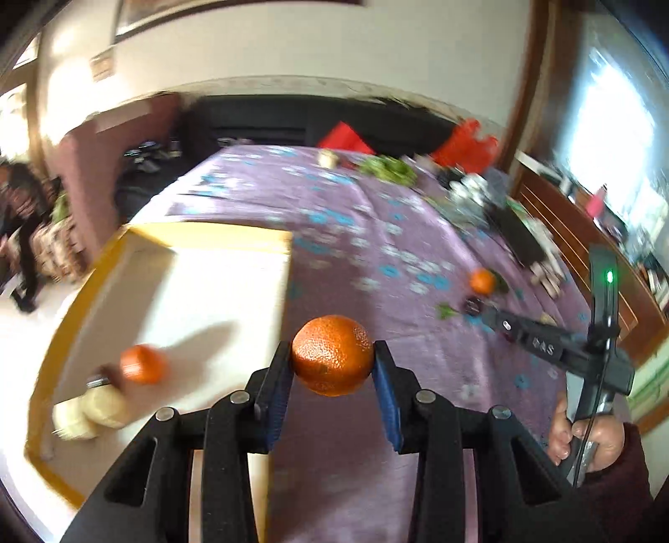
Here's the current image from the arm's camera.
Q1. Imagine arms parked at each side of the frame. Which arm, right or left, would need to stretch more to reach the yellow-rimmed white tray seen at [198, 291]?
A1. right

Q2. If this photo were flipped horizontally, which side would the yellow-rimmed white tray seen at [198, 291] be on, left or right?
A2. right

